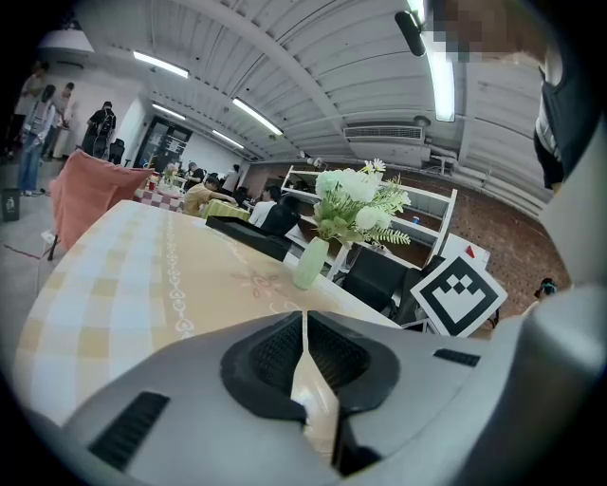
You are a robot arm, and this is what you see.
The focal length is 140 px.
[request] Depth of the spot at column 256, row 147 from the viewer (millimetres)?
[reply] 4499 mm
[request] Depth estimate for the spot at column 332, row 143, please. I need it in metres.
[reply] 2.877 m
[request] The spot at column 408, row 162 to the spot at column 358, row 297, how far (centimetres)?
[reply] 221.6 cm
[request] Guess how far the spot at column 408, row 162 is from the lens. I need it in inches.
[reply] 71.8 in
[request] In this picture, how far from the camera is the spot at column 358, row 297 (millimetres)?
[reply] 1309 mm
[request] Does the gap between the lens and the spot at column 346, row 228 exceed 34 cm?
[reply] no
